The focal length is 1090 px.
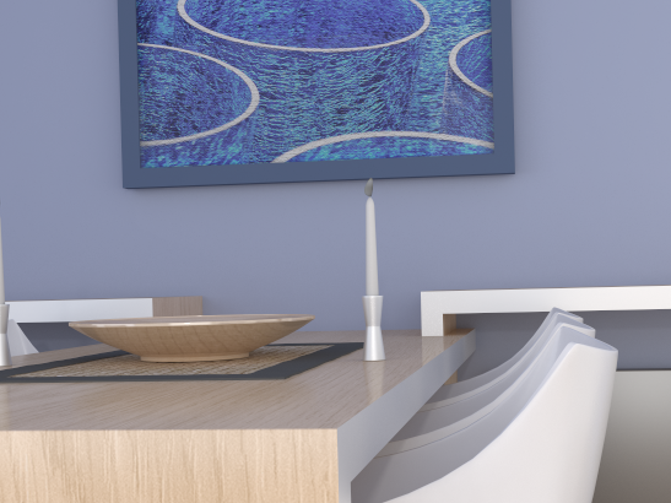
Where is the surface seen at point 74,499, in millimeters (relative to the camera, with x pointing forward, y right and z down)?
(1142, -273, 260)

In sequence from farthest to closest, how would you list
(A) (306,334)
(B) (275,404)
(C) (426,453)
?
1. (A) (306,334)
2. (C) (426,453)
3. (B) (275,404)

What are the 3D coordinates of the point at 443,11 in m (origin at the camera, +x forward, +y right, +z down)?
(3.37, 0.33, -0.74)

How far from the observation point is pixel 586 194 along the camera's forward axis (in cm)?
334

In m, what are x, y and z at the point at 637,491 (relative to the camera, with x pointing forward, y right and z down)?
(3.21, 0.91, 0.72)

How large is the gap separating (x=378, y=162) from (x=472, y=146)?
0.97 ft

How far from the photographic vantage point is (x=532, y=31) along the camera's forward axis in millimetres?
3382

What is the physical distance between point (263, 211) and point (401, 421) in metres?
2.01

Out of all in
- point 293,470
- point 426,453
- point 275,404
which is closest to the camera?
point 293,470

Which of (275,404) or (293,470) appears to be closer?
(293,470)

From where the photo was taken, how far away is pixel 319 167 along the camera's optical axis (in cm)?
342

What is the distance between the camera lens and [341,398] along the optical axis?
139cm

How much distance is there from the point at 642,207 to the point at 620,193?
0.26 feet

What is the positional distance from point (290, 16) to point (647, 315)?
145cm

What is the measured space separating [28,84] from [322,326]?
50.2 inches

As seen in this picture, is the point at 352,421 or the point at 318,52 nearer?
the point at 352,421

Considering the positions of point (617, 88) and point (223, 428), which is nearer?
point (223, 428)

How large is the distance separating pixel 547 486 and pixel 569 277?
7.16 feet

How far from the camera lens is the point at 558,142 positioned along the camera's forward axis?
3356 mm

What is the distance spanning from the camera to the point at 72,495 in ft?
3.75

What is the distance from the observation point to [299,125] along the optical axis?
3.44m

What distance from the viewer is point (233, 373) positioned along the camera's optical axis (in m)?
1.82

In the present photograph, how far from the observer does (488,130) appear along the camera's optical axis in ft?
10.9
